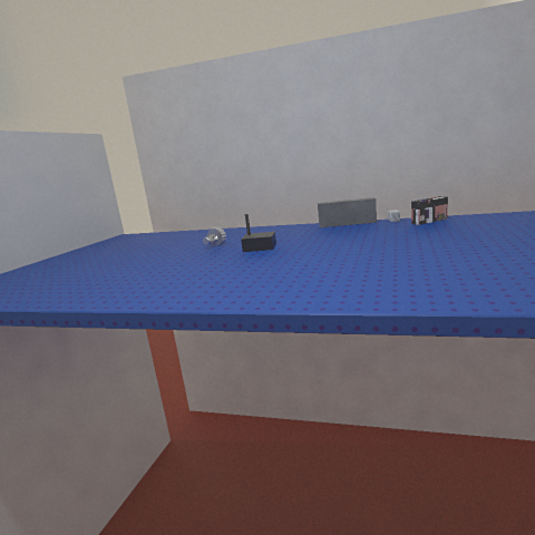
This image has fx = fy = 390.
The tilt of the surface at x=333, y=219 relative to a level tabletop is 90°.
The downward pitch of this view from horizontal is 16°.
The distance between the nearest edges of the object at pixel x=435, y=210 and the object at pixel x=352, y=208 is 0.104 metres.
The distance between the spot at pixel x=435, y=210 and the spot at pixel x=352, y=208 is 0.218 metres.
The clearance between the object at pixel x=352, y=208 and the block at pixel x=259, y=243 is 0.196 metres.
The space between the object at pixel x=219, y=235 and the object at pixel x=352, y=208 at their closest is 0.270 metres.
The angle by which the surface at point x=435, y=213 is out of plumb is 0°.
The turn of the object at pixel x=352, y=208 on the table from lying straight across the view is 6°.
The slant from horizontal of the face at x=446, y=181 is 90°.
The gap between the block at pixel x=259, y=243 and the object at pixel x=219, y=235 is 0.072 metres.
